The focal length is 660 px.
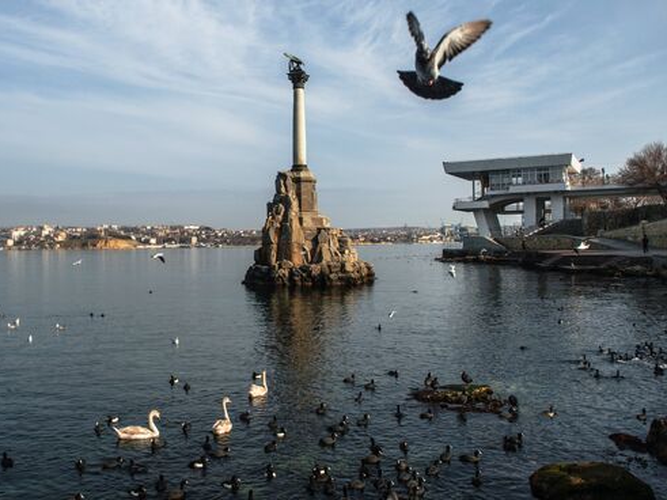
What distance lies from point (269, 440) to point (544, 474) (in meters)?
8.14

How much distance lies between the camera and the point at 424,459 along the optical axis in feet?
60.6

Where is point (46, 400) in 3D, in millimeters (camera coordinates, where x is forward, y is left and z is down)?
(25265, 11184, 5859)

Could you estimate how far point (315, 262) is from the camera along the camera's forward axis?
76.2 meters

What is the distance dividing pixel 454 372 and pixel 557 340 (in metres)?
10.2

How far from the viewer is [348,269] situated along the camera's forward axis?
77519 millimetres

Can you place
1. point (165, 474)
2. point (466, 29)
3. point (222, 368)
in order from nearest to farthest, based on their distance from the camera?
point (466, 29) < point (165, 474) < point (222, 368)

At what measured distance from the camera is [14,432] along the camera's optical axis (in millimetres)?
21229

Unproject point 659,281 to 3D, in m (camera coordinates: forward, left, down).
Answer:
(65.98, -31.89, 3.13)

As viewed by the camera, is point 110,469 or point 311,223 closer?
point 110,469

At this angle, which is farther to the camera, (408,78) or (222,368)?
(222,368)

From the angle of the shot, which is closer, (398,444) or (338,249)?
(398,444)

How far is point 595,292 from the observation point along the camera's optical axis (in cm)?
5989

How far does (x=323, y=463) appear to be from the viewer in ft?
59.9

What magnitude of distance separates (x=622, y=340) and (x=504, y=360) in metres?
8.72

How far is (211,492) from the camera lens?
1626 centimetres

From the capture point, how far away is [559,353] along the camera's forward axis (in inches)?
1299

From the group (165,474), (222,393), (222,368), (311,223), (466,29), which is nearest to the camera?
(466,29)

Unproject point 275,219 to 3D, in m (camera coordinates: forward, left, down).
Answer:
(75.47, 6.73, -3.51)

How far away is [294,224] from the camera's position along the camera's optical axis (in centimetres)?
7494

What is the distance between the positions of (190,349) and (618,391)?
2167cm

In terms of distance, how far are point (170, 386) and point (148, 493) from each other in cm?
1146

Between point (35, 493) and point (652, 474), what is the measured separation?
51.4ft
